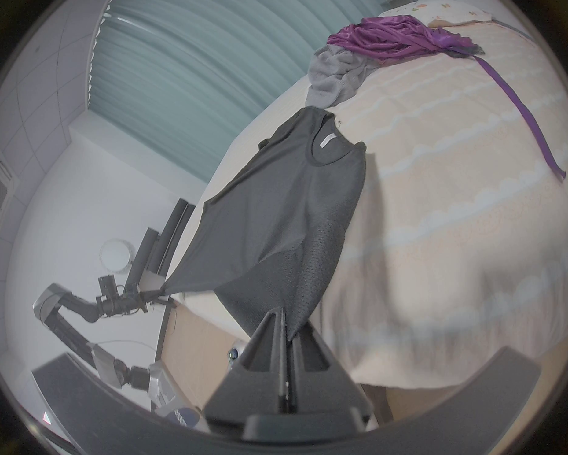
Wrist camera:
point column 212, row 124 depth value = 160 centimetres.
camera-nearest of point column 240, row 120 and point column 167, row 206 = Point column 240, row 120.
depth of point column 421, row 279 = 9 centimetres.
